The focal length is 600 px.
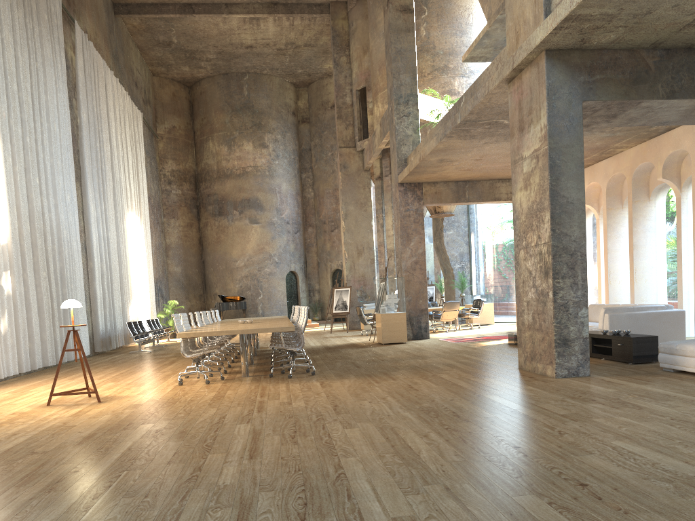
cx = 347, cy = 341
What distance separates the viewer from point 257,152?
89.2ft

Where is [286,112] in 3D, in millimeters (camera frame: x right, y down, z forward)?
(-2856, -10764, 28042)

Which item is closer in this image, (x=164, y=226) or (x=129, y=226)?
(x=129, y=226)

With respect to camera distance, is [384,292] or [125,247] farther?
[384,292]

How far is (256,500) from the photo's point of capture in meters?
3.32

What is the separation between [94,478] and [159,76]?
27076mm

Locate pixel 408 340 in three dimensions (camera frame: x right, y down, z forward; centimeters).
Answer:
(151, -1, 1466)

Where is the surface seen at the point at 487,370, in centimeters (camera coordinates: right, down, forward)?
(194, 41, 825)

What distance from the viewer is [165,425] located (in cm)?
564

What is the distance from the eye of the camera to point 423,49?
17.3 m

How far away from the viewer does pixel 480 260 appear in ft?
105

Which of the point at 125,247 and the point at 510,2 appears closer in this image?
the point at 510,2

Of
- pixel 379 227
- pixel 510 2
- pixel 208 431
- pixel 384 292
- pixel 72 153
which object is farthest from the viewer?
pixel 384 292

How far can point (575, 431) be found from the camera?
4.48 m

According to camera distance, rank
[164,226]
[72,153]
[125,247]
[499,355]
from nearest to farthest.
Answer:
[499,355]
[72,153]
[125,247]
[164,226]

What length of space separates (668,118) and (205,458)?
24.6 feet

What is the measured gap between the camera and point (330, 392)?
7088mm

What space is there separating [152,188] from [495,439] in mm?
23606

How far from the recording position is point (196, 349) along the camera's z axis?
9.64 m

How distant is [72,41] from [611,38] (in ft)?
46.7

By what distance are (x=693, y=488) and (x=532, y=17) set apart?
621 cm

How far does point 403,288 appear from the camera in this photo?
50.7m

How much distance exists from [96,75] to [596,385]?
16.4 metres
